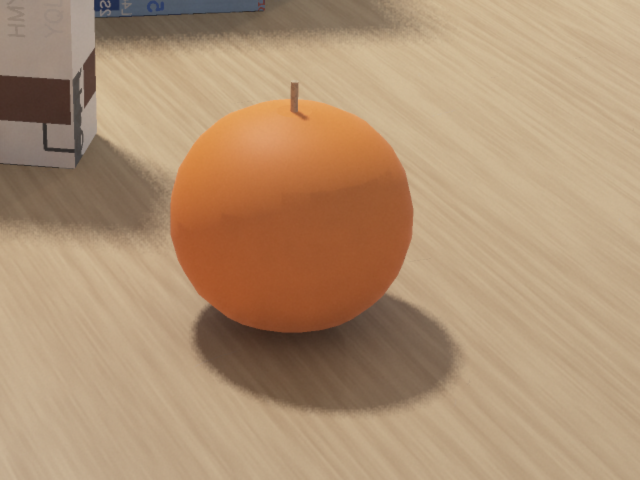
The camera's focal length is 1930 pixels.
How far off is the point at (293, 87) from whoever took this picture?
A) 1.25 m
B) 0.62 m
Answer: B)
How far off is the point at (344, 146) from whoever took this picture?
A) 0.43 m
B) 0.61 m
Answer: B)
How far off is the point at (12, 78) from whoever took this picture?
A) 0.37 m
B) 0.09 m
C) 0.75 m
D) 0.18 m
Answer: C)
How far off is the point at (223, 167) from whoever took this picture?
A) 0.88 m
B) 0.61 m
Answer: B)
